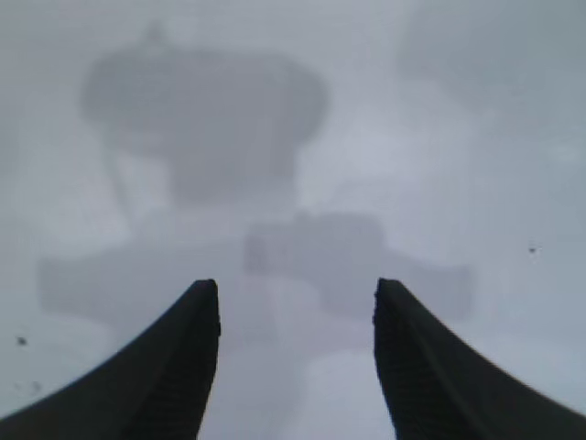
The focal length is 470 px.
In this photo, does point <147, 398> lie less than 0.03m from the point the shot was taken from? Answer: No
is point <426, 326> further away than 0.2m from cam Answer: No
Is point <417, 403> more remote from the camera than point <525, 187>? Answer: No
